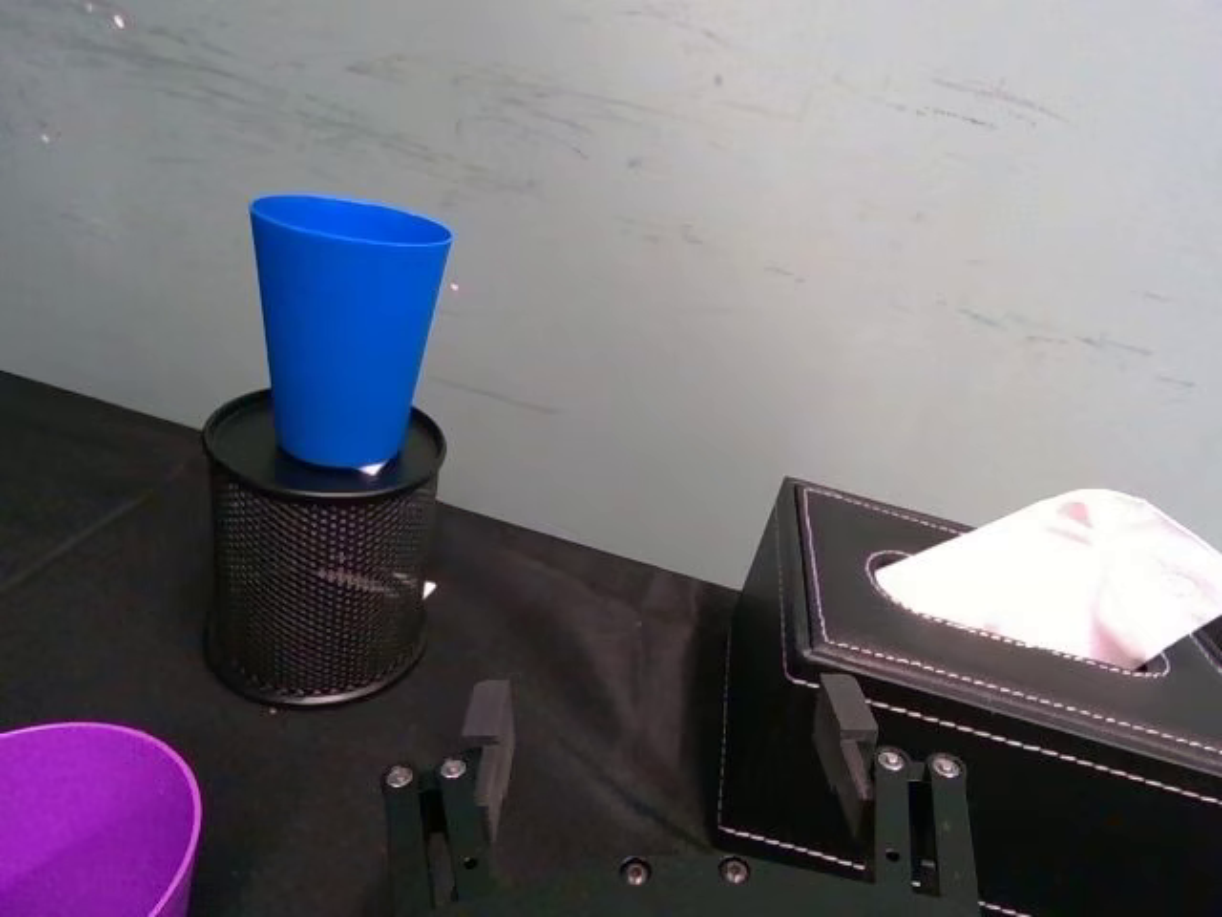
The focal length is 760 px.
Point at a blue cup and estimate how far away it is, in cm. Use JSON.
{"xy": [350, 268], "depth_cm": 22.0}
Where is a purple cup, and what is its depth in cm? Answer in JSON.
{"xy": [100, 801], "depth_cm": 20.4}
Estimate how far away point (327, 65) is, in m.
0.60
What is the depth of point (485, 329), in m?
0.67
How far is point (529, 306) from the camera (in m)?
0.65
